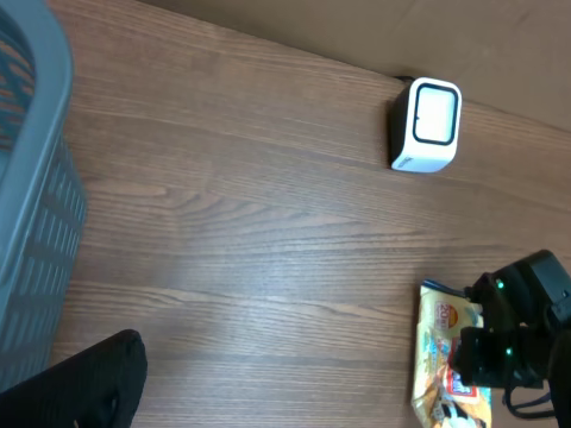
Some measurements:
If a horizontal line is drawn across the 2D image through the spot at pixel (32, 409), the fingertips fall above it.
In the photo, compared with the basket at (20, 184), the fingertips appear lower.
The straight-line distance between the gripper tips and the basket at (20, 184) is 7.7 inches.
